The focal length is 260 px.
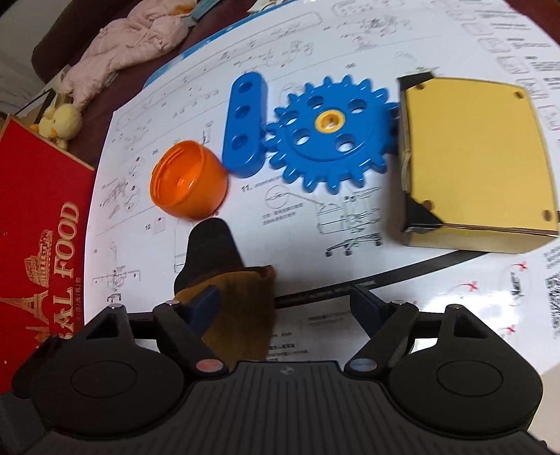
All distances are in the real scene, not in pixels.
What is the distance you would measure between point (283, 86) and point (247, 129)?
0.08m

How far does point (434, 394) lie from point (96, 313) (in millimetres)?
380

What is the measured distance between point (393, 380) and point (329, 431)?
0.067 feet

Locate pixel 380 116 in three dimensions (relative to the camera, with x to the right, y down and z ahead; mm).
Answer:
(75, -88, 194)

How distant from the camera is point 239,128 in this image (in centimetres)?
23.6

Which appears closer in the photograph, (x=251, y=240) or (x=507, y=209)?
(x=507, y=209)

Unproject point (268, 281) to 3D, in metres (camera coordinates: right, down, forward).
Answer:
(-0.015, 0.044, 0.191)

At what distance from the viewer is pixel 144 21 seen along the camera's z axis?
0.59 meters

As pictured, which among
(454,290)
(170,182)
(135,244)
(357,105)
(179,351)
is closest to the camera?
(179,351)

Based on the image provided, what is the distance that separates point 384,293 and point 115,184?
38.1cm

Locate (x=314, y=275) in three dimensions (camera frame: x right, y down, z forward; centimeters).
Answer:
(1.9, 3.9, 18.9)

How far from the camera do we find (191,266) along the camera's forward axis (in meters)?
0.23

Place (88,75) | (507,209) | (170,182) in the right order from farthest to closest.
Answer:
1. (88,75)
2. (170,182)
3. (507,209)

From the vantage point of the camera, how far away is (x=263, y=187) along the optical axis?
8.96 inches

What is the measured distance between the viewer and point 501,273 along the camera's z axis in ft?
0.45

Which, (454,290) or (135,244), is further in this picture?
(135,244)

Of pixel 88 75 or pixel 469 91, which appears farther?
pixel 88 75

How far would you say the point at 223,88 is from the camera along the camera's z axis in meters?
0.30

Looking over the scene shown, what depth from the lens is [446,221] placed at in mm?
114

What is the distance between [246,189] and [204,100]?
0.545ft

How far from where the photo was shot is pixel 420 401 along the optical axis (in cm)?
4.0

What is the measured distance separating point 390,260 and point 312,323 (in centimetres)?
7.1

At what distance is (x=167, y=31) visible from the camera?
500 millimetres
